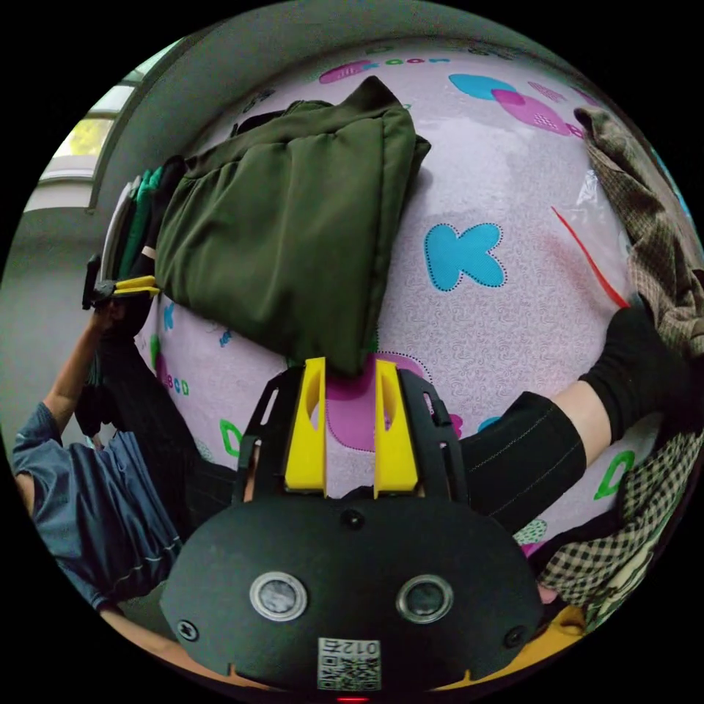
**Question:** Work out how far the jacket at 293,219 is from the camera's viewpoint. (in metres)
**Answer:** About 0.149 metres.

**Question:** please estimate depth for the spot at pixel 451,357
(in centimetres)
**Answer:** I'd say 16.8 centimetres.

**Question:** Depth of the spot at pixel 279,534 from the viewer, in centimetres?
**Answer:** 3.9 centimetres or so.

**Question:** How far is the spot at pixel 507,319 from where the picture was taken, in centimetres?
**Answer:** Maybe 14.5 centimetres.

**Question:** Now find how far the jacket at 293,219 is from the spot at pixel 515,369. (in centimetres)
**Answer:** That's roughly 23.2 centimetres.

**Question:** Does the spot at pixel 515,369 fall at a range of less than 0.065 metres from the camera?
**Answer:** no

